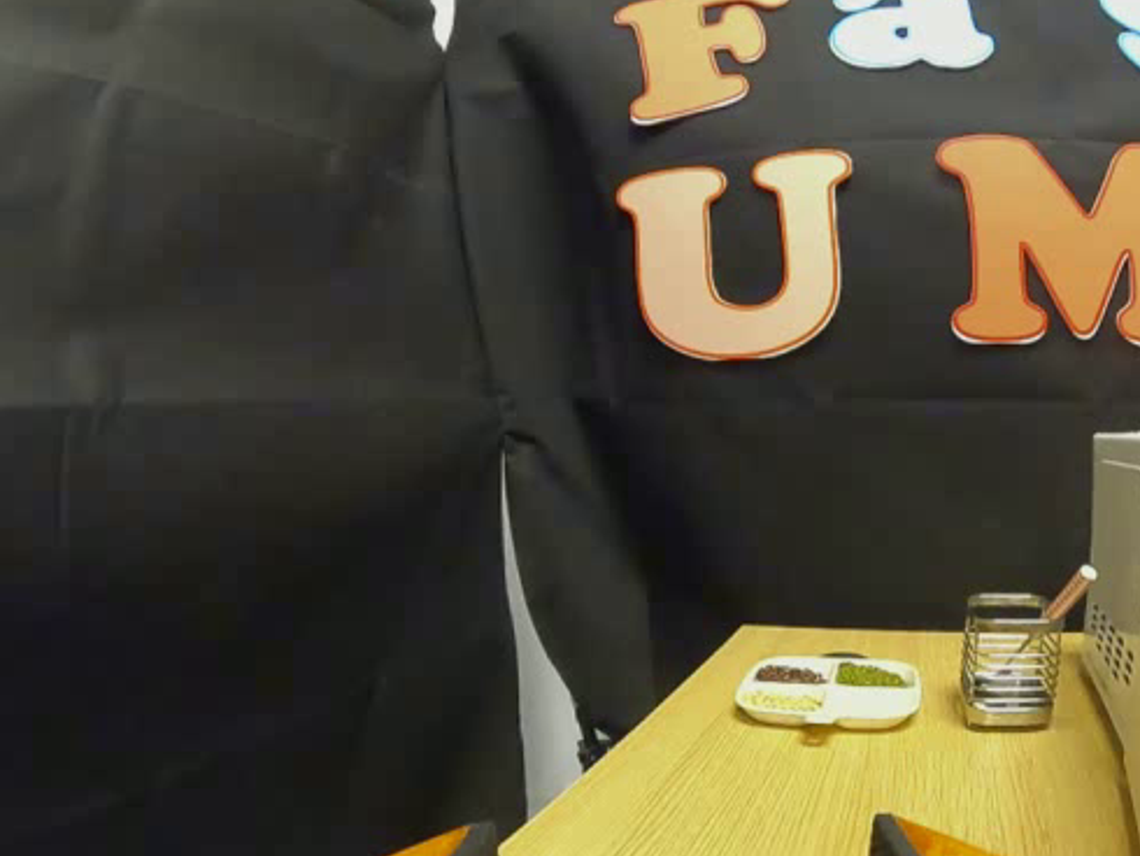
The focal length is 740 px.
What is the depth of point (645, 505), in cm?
109.9
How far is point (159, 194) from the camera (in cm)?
54.6
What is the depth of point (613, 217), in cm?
100.0
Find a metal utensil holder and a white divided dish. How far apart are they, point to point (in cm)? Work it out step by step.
Metal utensil holder: at (1010, 633), depth ≈ 57.0 cm
White divided dish: at (785, 703), depth ≈ 62.7 cm
Gap in the image plane ≈ 19.9 cm
Depth gap = 62.7 - 57.0 = 5.7 cm
Distance = sqrt(gap in the image plane^2 + depth gap^2) = sqrt(19.9^2 + 5.7^2) = 20.7 cm
